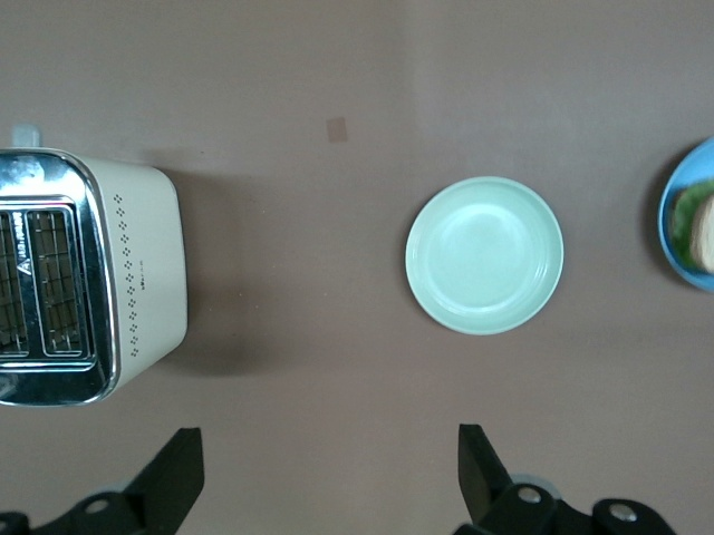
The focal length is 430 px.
is the toaster left or right of the mint-green plate @ column 484, row 244 in this picture?

Left

The mint-green plate @ column 484, row 244 wider than 50 cm? (yes/no)

No

